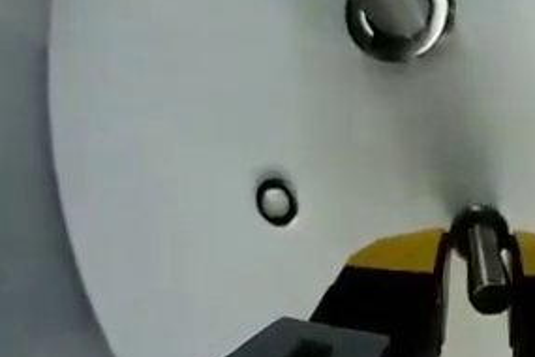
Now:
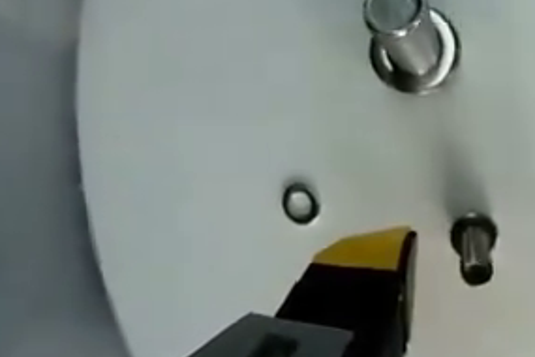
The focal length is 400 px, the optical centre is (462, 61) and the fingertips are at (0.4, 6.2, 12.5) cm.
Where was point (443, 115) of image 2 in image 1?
[436, 90]
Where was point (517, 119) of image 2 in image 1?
[523, 91]
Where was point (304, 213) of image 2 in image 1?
[281, 213]
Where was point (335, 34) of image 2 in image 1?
[311, 10]
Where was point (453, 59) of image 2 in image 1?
[445, 20]
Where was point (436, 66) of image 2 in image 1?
[426, 28]
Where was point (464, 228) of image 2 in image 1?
[469, 224]
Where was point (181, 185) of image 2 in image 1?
[153, 185]
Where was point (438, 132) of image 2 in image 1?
[430, 110]
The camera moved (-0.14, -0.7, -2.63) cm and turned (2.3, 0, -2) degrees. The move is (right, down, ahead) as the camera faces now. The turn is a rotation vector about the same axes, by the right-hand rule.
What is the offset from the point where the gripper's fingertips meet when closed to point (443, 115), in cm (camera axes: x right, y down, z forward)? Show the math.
Match in image 1: (436, 90)
Lens distortion: small
With the camera's turn undone = (436, 90) rotated by (-2.3, 0, 2) degrees = (435, 105)
Disparity in y = 105 - 115 = -10 px
Pixels from centre = 105 - 61 = 44 px
Depth = (focal length × move down - pixels from centre × move ahead) / disparity = (400 × (-0.7) - 44 × (-2.63)) / (-10) = (-280 - (-115.72)) / (-10) = -164.28 / (-10) = 16.4 cm
Right of the camera = (x - centre x) × depth / focal length = (443 - 462) × 16.4 / 400 = -0.8 cm
Down from the camera = (y - centre y) × depth / focal length = (115 - 61) × 16.4 / 400 = 2.2 cm
From the fingertips = (right, down, depth) - fingertips = (-0.8, 2.2, 16.4) - (0.4, 6.2, 12.5) = (-1.2, -4.0, 3.9) cm
Would closing now pinch that exact spot? no
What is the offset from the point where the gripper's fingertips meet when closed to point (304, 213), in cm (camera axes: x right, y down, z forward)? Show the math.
Match in image 1: (281, 213)
Lens distortion: too large to triangulate
Depth ≈ 15.8 cm
Right of the camera ≈ -7.0 cm
Down from the camera ≈ 6.8 cm
From the fingertips = (right, down, depth) - fingertips = (-7.0, 6.8, 15.8) - (0.4, 6.2, 12.5) = (-7.4, 0.6, 3.3) cm
Would closing now pinch that exact spot? no
